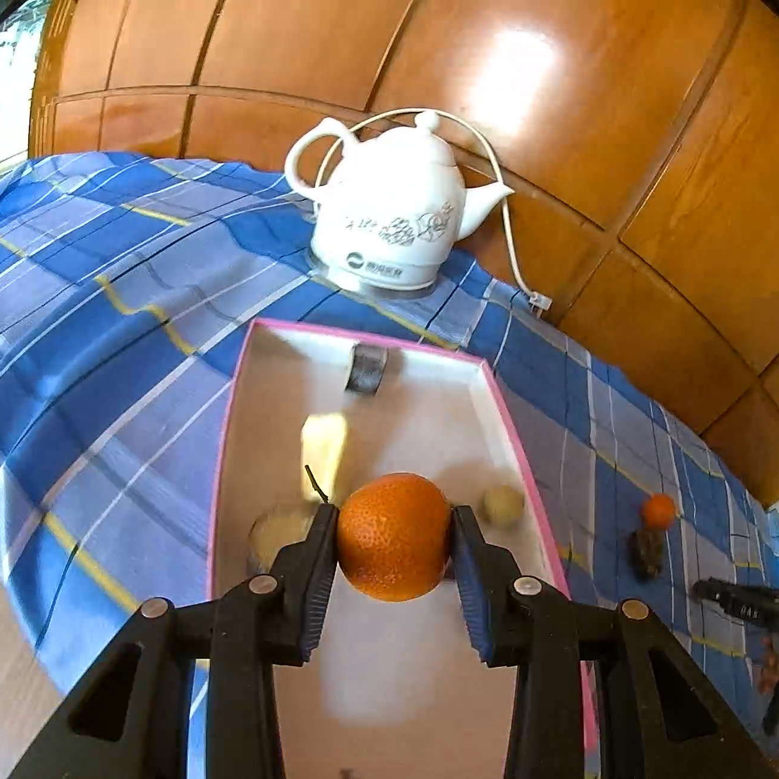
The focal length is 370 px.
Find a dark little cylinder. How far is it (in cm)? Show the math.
Position in the image: (368, 369)
Opposite edges: (362, 395), (373, 345)
Span in pixels = √((373 − 362)² + (395 − 345)²) = 51 px
Physical span ≈ 3.5 cm
Distance from the camera = focal length × physical span / span in pixels = 370 × 3.5 / 51 = 25.4 cm
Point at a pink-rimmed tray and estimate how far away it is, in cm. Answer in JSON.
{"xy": [502, 417], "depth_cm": 26.2}
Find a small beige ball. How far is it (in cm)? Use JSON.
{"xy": [504, 505], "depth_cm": 22.0}
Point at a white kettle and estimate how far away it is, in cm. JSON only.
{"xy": [396, 216], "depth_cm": 29.8}
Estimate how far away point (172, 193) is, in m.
0.392
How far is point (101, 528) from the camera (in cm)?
14.1
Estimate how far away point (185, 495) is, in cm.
17.4
